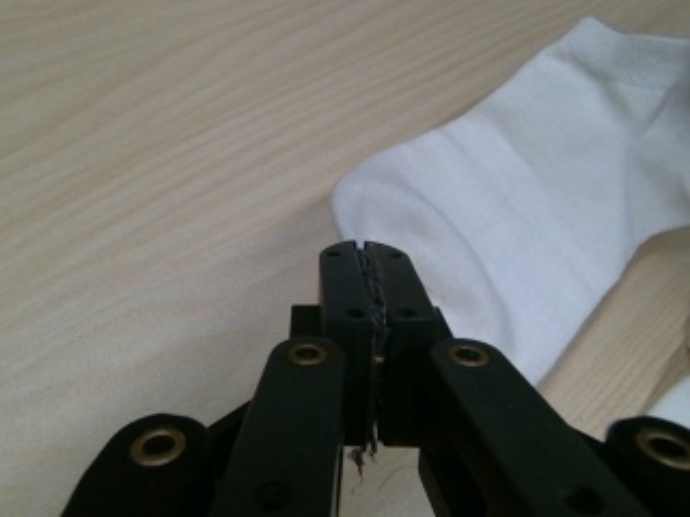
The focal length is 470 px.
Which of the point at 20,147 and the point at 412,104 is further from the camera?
the point at 412,104

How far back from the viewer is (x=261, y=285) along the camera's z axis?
6.19 inches

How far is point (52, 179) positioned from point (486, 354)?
6.32 inches

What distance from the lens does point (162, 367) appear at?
138mm

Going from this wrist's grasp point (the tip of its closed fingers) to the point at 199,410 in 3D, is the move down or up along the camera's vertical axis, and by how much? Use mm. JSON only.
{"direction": "down", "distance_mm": 37}

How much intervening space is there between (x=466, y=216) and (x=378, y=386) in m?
0.099

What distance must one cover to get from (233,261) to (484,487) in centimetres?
12.1

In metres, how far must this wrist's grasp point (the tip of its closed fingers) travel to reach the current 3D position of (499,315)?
0.055

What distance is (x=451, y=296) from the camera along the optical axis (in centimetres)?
13.6

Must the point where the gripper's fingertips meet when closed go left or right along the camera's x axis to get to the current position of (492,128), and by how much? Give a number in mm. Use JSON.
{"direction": "right", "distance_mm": 52}

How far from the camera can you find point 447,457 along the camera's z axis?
6.9cm

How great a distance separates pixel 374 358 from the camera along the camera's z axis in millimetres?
78

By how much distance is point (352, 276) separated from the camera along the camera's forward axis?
89 mm

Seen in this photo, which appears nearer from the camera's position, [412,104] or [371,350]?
[371,350]

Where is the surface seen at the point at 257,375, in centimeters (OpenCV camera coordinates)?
(-2.7, 3.6, 14.3)

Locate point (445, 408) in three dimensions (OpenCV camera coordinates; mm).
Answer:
(14, 20, 65)

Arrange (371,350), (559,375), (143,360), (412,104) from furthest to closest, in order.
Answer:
1. (412,104)
2. (559,375)
3. (143,360)
4. (371,350)

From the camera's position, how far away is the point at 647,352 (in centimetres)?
17.5

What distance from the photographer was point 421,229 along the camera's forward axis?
0.464 feet

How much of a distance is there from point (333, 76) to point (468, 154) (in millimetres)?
80

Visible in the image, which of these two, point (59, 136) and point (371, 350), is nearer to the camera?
point (371, 350)

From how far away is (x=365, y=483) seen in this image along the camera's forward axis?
0.134 m

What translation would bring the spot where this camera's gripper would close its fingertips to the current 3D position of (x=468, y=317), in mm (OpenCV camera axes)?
(32, 9, 23)

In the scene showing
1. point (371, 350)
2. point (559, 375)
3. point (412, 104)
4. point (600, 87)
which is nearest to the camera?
point (371, 350)

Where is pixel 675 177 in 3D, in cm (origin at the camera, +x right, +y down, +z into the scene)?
(12.8, -3.1, 18.7)

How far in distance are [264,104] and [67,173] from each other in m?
0.082

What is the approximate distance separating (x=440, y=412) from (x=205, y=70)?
0.613 feet
